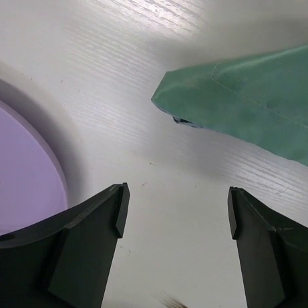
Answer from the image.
Along the tool's pointing axis, how far past the tip is the lilac plate at (6, 167) in centimetres? A rough figure will do.
Answer:
7 cm
what sideways move puts the gripper in line with the lilac plate at (6, 167) in centimetres? A rough figure will do.
Answer:
17 cm to the left
